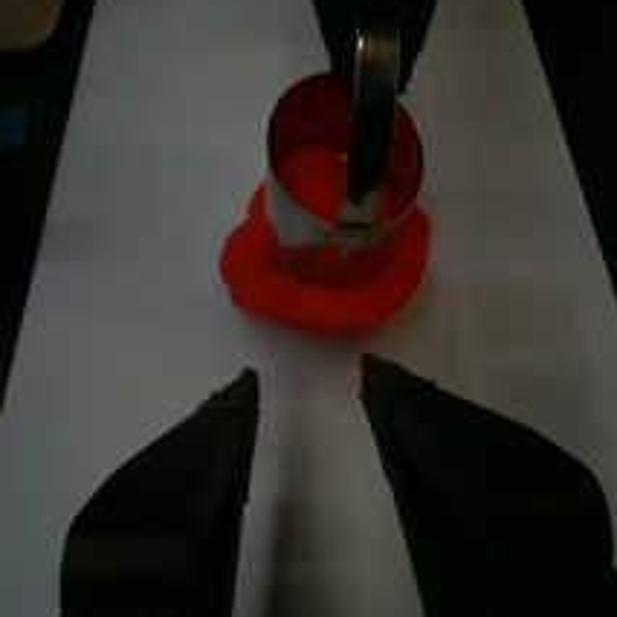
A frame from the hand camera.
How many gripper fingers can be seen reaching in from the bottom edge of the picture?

There are two gripper fingers reaching in from the bottom.

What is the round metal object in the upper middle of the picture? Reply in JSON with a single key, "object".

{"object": "metal cutter with a handle"}

Which has the lower depth value, the spot seen at (137, 230) or the red dough seen at (328, 308)?

The red dough

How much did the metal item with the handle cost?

Can't tell from the photo.

